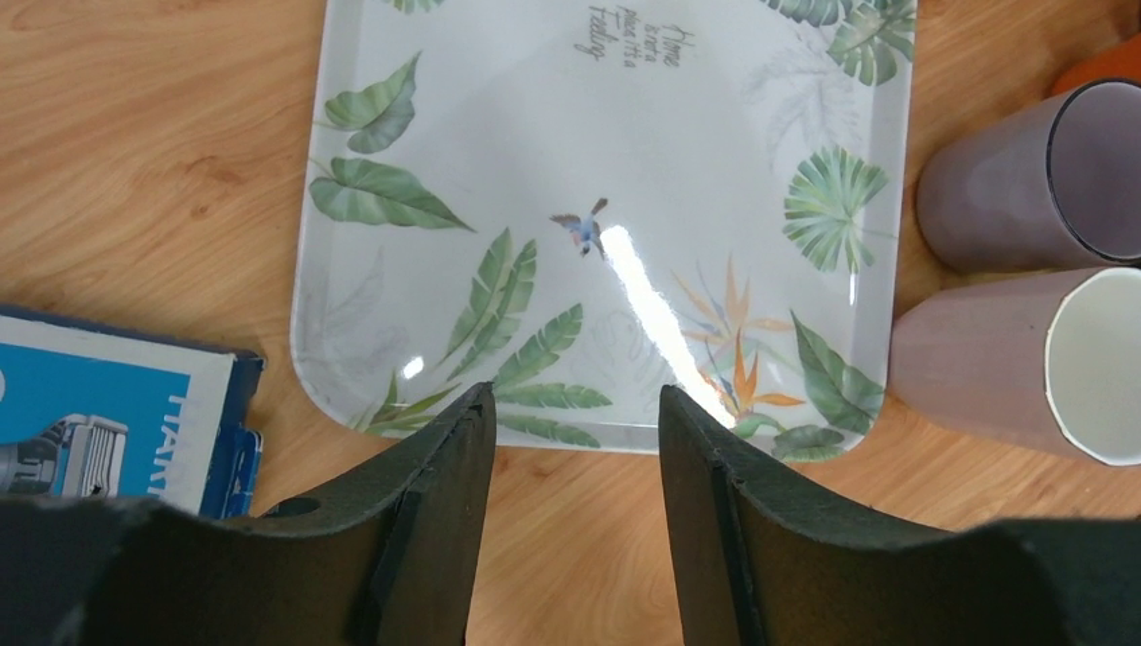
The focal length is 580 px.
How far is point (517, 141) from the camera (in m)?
0.291
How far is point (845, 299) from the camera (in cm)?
33.3
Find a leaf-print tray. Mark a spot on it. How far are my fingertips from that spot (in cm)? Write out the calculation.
Where the fingertips would meet: at (575, 396), depth ≈ 14.9 cm
Leaf-print tray: at (604, 182), depth ≈ 30.1 cm
Ahead = object depth − fingertip depth = 30.1 − 14.9 = 15.2 cm
Right of the fingertips ≈ 1.4 cm
Down from the fingertips ≈ -9.3 cm
Straight-line distance = √(ahead² + right² + down²) = √(15.2² + 1.4² + (-9.3)²) = 17.9 cm
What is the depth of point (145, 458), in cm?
23.2
